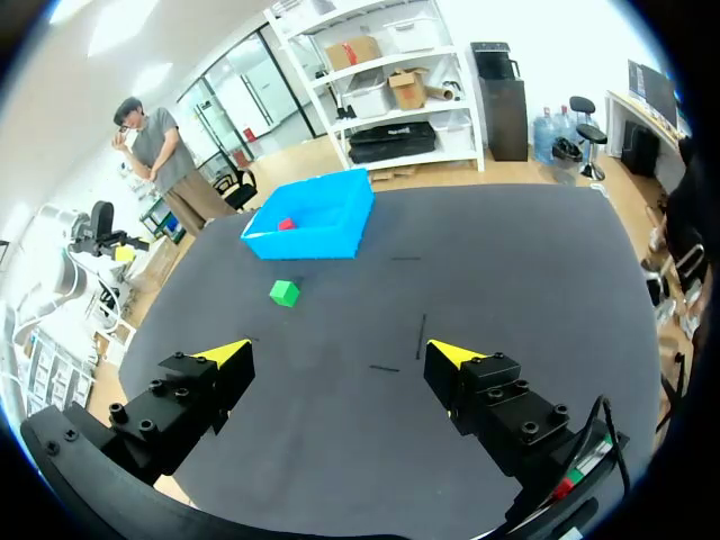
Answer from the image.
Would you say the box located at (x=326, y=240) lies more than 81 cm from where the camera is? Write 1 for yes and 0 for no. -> 0
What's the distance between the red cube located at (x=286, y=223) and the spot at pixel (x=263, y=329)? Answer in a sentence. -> A straight line from the red cube located at (x=286, y=223) to the spot at pixel (x=263, y=329) would be 21.9 cm long.
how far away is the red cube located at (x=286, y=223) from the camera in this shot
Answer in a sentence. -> The z-distance from the camera to the red cube located at (x=286, y=223) is 47.3 cm.
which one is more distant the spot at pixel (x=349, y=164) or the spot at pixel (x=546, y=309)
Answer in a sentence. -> Between the spot at pixel (x=349, y=164) and the spot at pixel (x=546, y=309), the more distant from the lens is the spot at pixel (x=349, y=164).
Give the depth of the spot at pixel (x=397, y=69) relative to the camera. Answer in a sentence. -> From where the picture was taken, the spot at pixel (x=397, y=69) is about 116.2 cm away.
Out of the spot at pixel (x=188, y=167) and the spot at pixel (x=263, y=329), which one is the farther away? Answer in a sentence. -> Looking at the spot at pixel (x=188, y=167) and the spot at pixel (x=263, y=329), the one further back is the spot at pixel (x=188, y=167).
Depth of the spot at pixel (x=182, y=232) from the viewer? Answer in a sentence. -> In this image, the depth of the spot at pixel (x=182, y=232) is roughly 324.8 cm.
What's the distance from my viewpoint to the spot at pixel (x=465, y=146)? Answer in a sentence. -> The spot at pixel (x=465, y=146) is at a depth of 146.1 cm.
